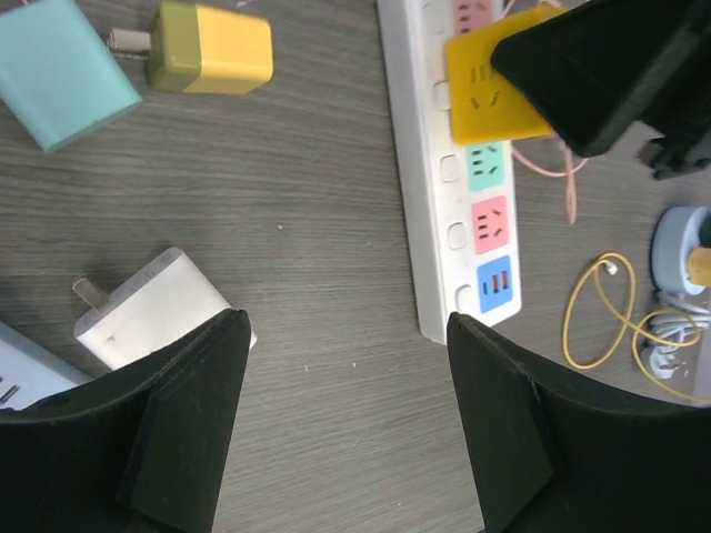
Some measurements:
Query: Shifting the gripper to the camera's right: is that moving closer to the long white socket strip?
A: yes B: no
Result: A
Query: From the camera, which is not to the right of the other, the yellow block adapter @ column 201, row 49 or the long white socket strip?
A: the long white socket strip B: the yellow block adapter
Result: B
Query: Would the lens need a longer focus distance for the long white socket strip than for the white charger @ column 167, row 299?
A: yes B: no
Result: A
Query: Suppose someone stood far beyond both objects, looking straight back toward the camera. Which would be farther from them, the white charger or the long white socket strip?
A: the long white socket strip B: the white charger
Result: B
